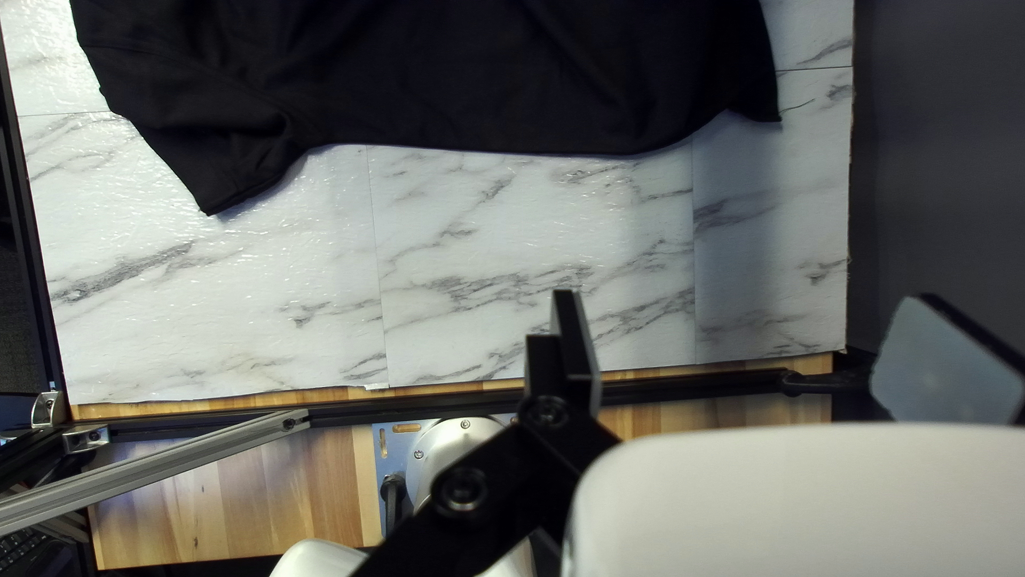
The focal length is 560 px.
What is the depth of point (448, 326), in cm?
55.2
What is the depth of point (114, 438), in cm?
55.0
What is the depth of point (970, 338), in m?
0.119
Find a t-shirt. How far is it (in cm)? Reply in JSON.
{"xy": [460, 75], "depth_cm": 51.7}
